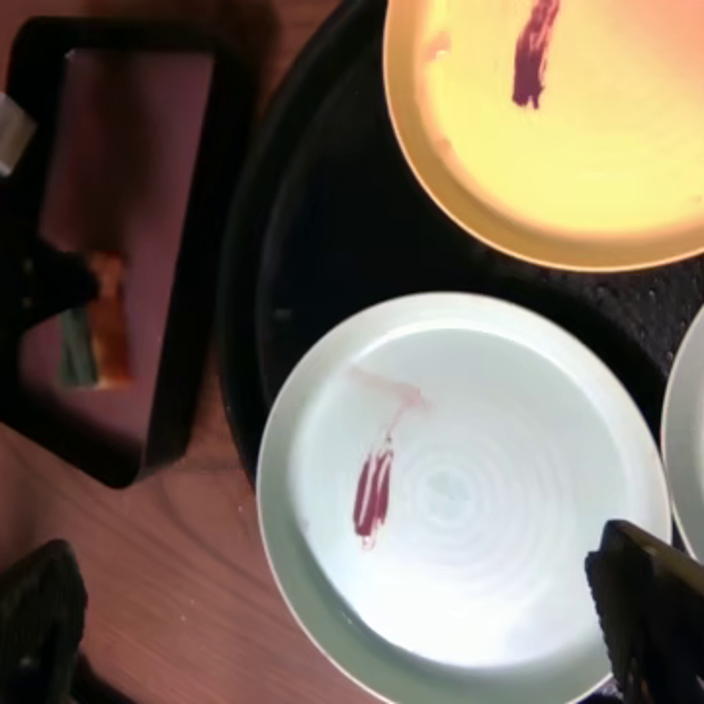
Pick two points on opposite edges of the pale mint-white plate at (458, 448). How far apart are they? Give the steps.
True span ≈ 18.5 cm
Opposite edges: (258, 495), (665, 500)
Span in pixels = √((665 − 258)² + (500 − 495)²) = 407 px
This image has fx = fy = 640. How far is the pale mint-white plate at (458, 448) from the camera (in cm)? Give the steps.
Distance from the camera = focal length × true span ÷ span in pixels = 640 × 18.5 ÷ 407 = 29.1 cm
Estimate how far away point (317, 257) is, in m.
0.338
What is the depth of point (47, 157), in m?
0.453
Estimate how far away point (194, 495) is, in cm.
40.2
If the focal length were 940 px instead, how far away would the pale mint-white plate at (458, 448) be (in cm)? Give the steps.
Distance from the camera = focal length × true span ÷ span in pixels = 940 × 18.5 ÷ 407 = 42.7 cm
